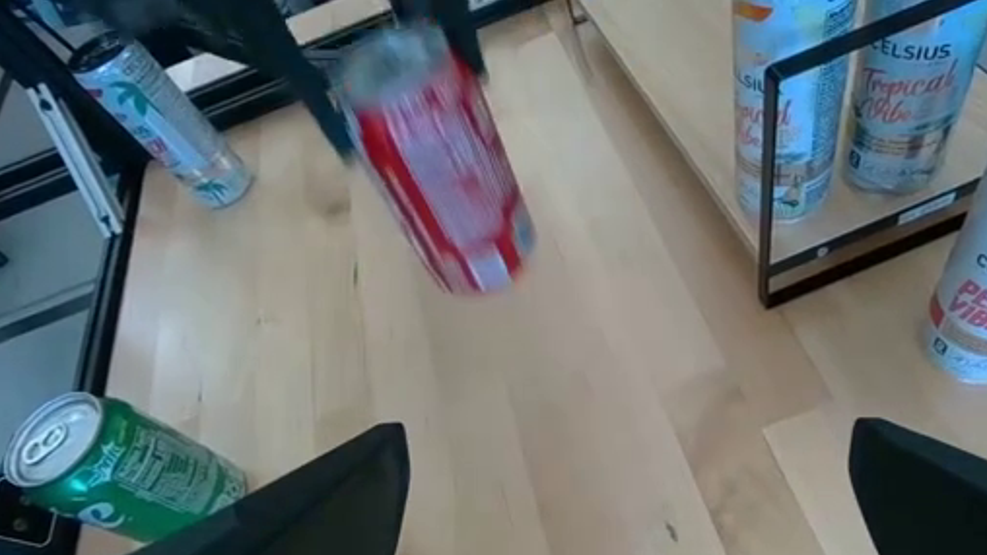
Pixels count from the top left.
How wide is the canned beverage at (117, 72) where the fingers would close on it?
~5.5 centimeters
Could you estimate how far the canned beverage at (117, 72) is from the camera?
~49.4 centimeters
